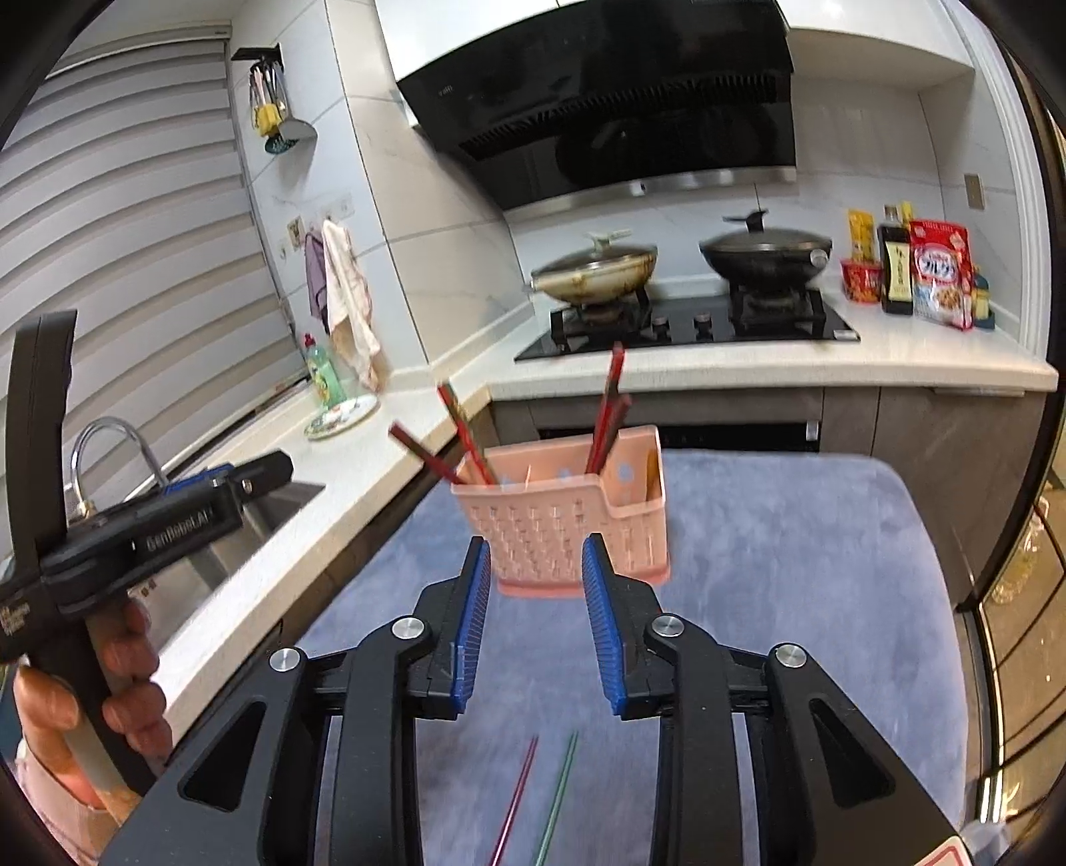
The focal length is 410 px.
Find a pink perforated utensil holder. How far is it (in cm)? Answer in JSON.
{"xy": [545, 506], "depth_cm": 35.2}
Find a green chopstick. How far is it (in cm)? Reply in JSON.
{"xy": [571, 747], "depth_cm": 26.6}
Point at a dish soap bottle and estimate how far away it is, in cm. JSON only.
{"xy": [331, 392], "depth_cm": 104.7}
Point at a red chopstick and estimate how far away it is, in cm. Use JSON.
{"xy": [398, 431], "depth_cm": 33.4}
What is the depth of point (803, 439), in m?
0.672
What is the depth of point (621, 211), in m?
1.085
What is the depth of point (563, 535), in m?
0.369
